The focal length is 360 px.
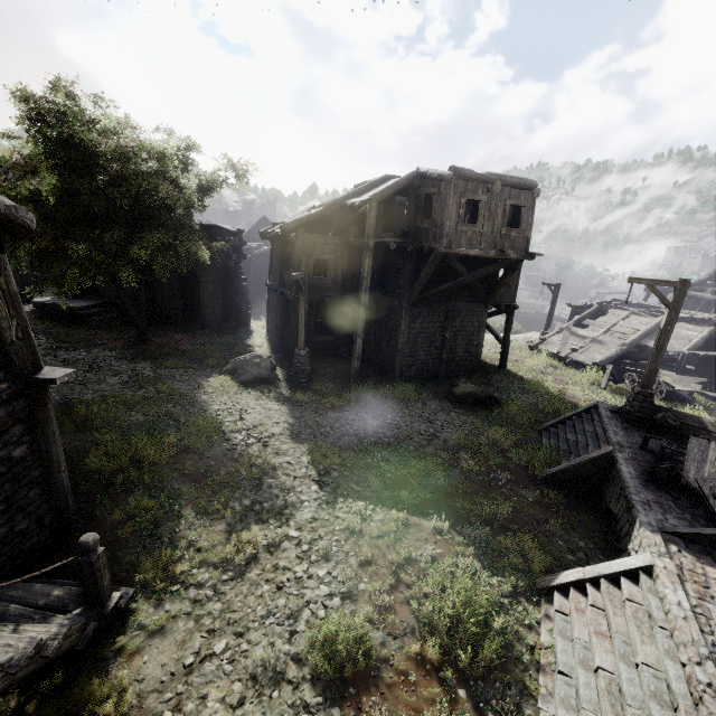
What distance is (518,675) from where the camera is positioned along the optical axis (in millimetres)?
5805

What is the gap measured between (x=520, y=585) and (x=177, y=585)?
6.90m

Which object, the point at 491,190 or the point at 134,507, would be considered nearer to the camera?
the point at 134,507

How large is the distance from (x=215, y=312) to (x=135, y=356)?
7361 millimetres

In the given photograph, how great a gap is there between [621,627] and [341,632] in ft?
15.4

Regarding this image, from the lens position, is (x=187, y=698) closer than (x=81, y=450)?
Yes

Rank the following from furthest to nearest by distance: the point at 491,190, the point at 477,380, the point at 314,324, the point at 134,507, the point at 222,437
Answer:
the point at 314,324 > the point at 477,380 > the point at 491,190 > the point at 222,437 > the point at 134,507

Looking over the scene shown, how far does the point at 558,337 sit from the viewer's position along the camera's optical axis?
83.1 ft

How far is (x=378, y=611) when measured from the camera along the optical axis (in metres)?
6.82

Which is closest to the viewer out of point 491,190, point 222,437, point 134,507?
point 134,507

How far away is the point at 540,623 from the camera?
6836 millimetres

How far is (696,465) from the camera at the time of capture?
884 cm

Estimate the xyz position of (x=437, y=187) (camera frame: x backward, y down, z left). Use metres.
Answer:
(-14.59, -6.95, -3.26)

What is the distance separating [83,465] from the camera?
30.6 feet

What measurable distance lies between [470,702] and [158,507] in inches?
290

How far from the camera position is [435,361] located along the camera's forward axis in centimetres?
1883

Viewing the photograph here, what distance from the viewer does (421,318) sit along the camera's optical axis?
58.1 ft

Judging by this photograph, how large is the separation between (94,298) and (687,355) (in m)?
35.8

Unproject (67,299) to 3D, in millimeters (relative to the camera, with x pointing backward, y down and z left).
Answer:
(-23188, -3804, 18804)

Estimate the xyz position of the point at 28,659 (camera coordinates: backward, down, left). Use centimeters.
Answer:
(-441, 371, 406)

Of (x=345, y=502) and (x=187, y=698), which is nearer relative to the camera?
(x=187, y=698)

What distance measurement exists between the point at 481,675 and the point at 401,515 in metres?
3.65

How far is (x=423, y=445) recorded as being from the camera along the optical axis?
12.9 m
